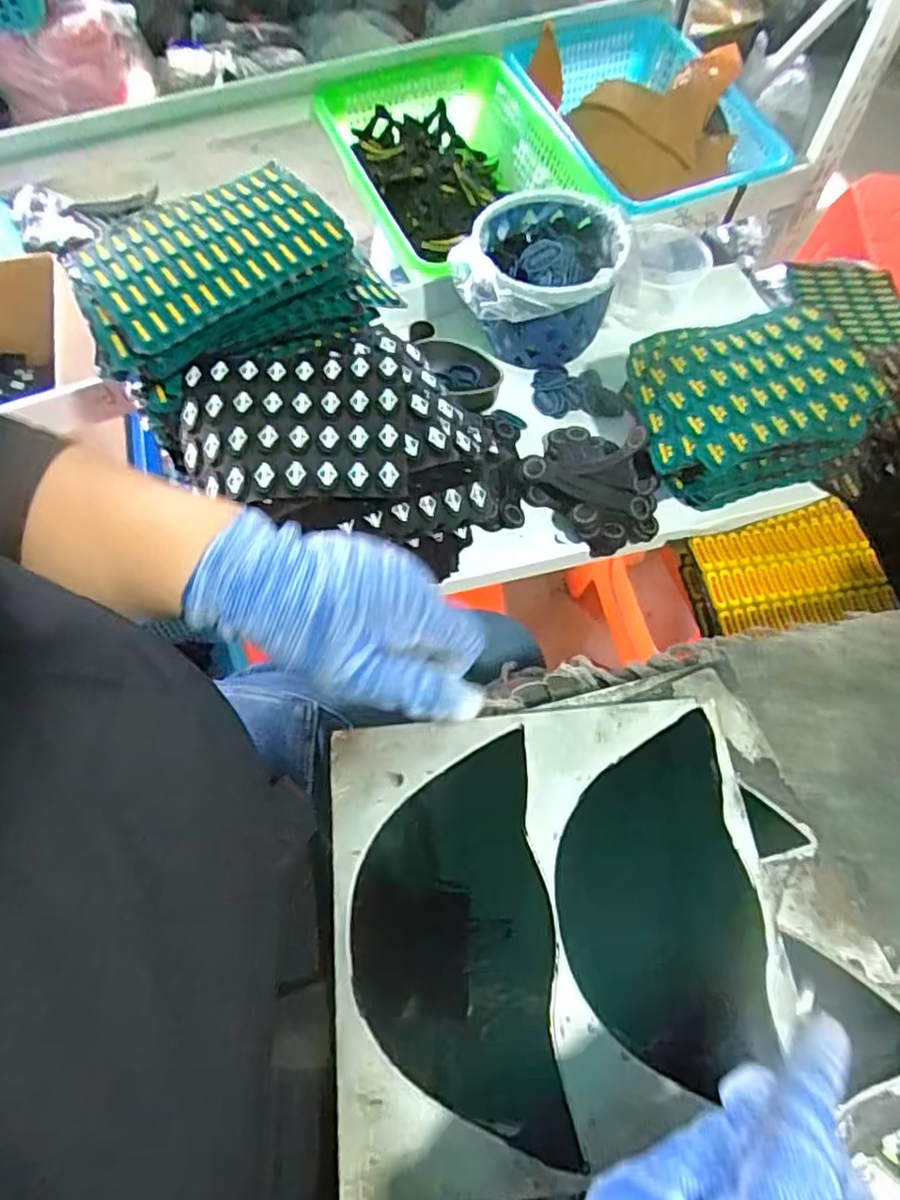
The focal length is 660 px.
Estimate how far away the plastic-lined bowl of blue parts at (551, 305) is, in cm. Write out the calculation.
Opposite edges: (538, 189), (538, 370)
Actual span ≈ 20.3 cm
Span in pixels = 370 - 189 = 181 px
Depth = focal length · actual span / span in pixels = 660 · 20.3 / 181 = 74.0 cm
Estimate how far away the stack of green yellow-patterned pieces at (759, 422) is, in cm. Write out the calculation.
Opposite edges: (647, 444), (886, 385)
Actual span ≈ 25.6 cm
Span in pixels = √((886 - 647)² + (444 - 385)²) = 246 px
Depth = focal length · actual span / span in pixels = 660 · 25.6 / 246 = 68.7 cm
